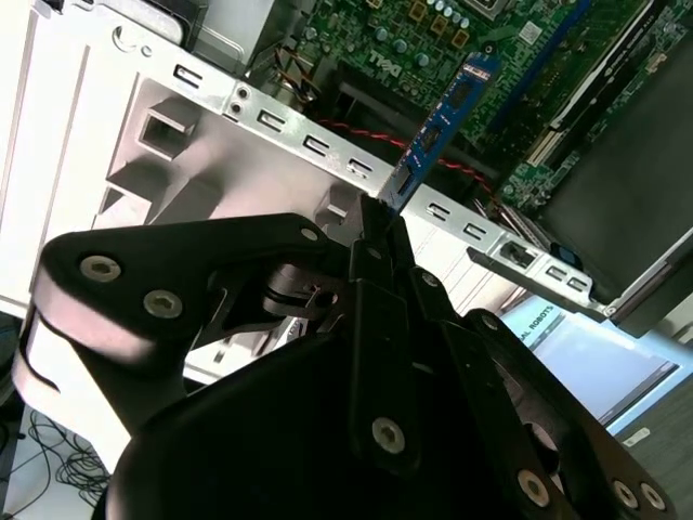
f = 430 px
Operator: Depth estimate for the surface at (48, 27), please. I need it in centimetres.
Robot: ~31.2 cm
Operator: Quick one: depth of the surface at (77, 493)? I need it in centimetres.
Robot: ~165.2 cm
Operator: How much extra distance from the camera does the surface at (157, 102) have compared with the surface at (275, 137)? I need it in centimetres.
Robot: ~14.9 cm
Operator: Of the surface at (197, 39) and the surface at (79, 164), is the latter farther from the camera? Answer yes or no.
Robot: yes
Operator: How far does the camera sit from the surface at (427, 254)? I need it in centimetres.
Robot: ~41.4 cm
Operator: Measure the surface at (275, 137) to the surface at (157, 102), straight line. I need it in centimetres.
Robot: ~20.2 cm
